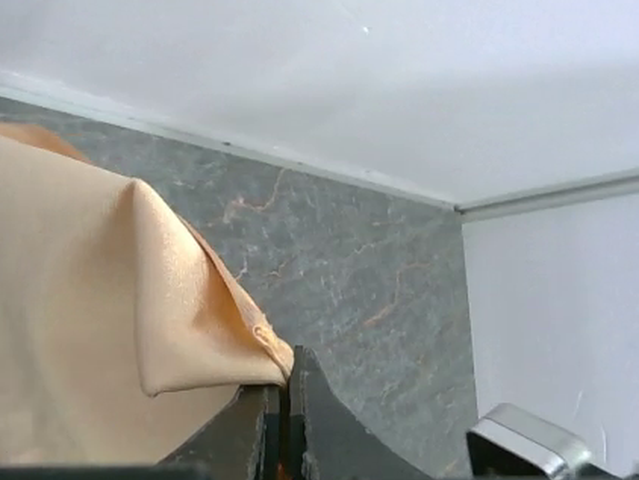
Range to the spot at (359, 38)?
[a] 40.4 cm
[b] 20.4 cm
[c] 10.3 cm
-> a
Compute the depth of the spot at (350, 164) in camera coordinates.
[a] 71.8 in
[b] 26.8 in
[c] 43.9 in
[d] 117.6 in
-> b
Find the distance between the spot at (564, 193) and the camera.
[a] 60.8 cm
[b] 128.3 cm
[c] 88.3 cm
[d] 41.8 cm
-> c
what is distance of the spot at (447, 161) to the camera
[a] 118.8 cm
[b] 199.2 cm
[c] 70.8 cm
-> c
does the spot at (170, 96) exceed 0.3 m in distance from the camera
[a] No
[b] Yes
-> b
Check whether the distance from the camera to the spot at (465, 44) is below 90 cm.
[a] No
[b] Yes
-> b
